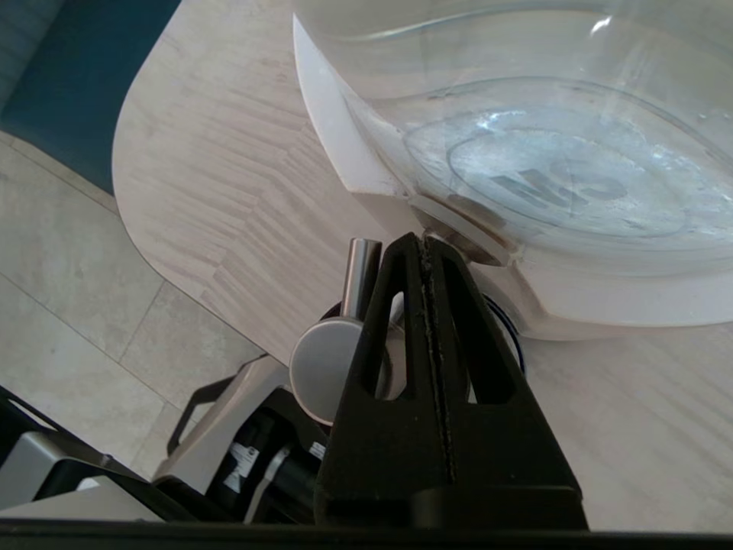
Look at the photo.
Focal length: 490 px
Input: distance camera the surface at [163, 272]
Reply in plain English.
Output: Somewhere near 1.4 ft.
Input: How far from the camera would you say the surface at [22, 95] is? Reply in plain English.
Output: The depth is 3.0 ft.
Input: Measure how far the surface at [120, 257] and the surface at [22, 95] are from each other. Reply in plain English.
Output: Straight line: 1.7 ft.
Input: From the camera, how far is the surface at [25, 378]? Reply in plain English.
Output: Estimated at 4.6 ft.
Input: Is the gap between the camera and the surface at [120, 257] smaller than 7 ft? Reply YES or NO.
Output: YES.
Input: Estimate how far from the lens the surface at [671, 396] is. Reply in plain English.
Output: Looks like 1.1 ft.
